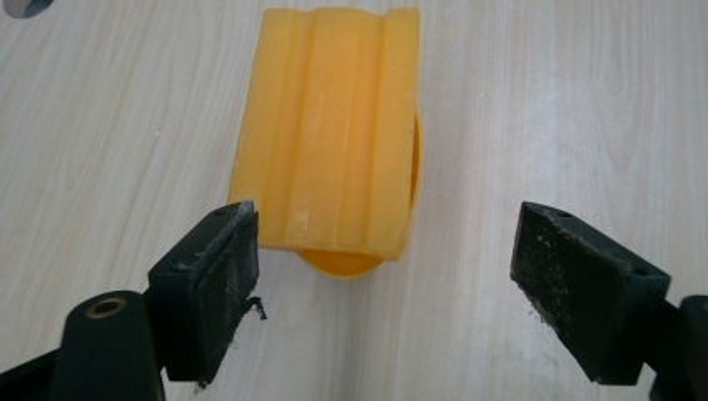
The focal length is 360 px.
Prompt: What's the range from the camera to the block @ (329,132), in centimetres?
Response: 14.3 centimetres.

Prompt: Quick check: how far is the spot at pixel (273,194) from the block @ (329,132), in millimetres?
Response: 33 millimetres.

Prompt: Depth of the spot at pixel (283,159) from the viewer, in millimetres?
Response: 142 millimetres.

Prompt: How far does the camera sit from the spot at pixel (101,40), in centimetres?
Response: 27.6 centimetres.

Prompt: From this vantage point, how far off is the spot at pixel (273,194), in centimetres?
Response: 13.9 centimetres.

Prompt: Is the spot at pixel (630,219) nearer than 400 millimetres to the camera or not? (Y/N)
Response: Y.

